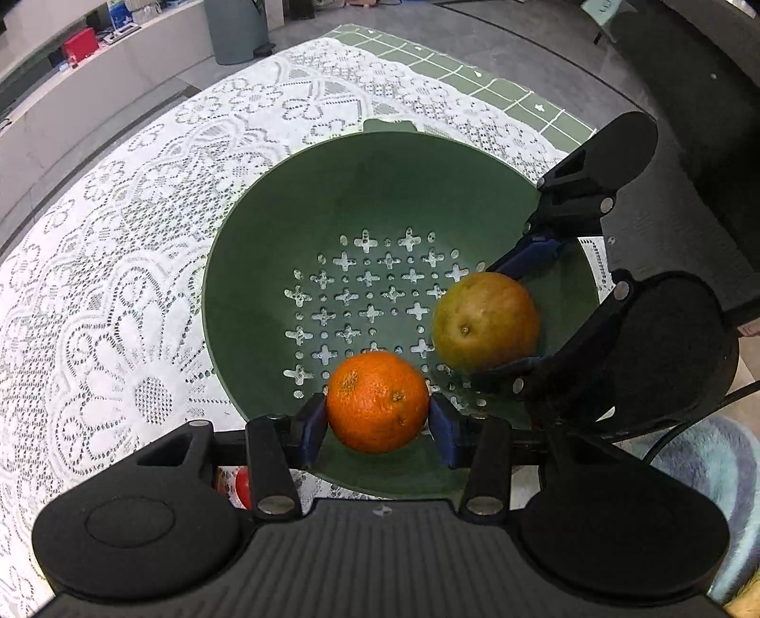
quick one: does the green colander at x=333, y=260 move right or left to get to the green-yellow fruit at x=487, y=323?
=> right
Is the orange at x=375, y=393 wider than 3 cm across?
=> yes
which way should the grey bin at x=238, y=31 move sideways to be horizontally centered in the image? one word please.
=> right
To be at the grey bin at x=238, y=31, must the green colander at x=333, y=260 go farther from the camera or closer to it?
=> farther
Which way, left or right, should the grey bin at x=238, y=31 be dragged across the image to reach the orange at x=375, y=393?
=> right
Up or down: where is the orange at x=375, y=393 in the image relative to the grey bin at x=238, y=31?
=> down
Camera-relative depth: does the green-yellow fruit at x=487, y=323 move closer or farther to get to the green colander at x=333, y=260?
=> farther
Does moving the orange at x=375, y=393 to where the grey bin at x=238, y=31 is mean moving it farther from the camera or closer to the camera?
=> farther
